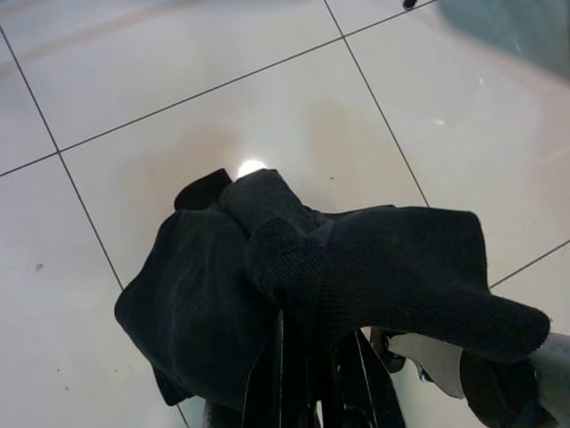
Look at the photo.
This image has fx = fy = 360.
[INFO] range to the surface at (x=55, y=242): 0.595 meters
[INFO] sensor-to-surface at (x=370, y=403) distance: 0.068 meters
[INFO] far object the surface at (x=61, y=234) vs the surface at (x=509, y=330): the surface at (x=61, y=234)
